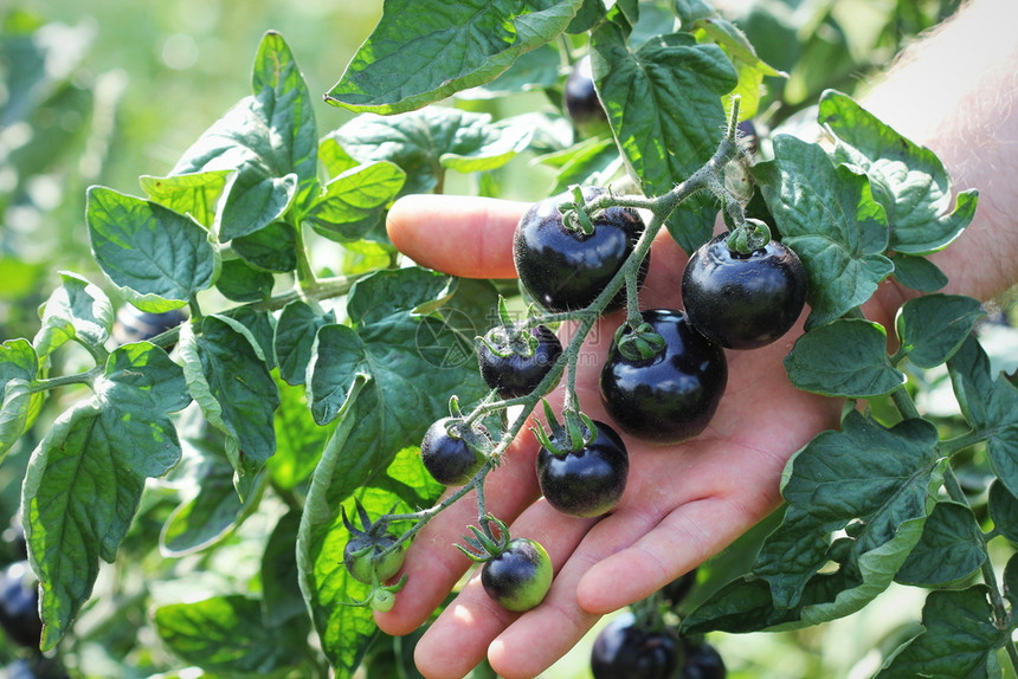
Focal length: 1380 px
1. Please tell me the depth of the green unripe tomato at (369, 560) as seen from the camera.
A: 15.3 inches
B: 8.5 inches
A
2. Say whether the black tomato at (665, 382) is located less than 6 inches from the camera that shot this.
A: Yes
B: No
B
3. Let me check the distance from the green leaf at (97, 477) to the green unripe tomato at (369, 560).
A: 2.1 inches
B: 3.1 inches
C: 4.4 inches
D: 1.5 inches
B
4. Work out how far the green leaf at (97, 477) is from the camera's viewpoint.
A: 31.7 inches
B: 14.7 inches
C: 3.2 inches
D: 6.8 inches
B
